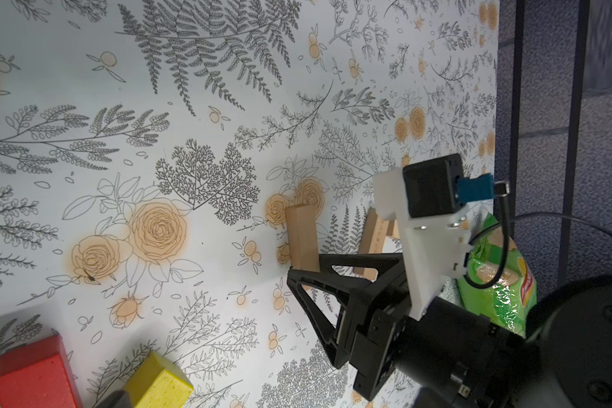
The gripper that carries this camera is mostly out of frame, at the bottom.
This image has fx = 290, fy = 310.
- Give the horizontal offset in the image from the fingertips to the red block @ (32, 381). Give it in cm. Digits only. Count left as positive.
= 12.0
- Give the horizontal offset in the image from the fingertips to the yellow block @ (158, 386). Give it in cm. Digits only. Positive means left.
= 7.0
- How far must the end effector move forward until its tips are level with the red block @ (32, 381)? Give it in cm. Digits only.
= 3.9
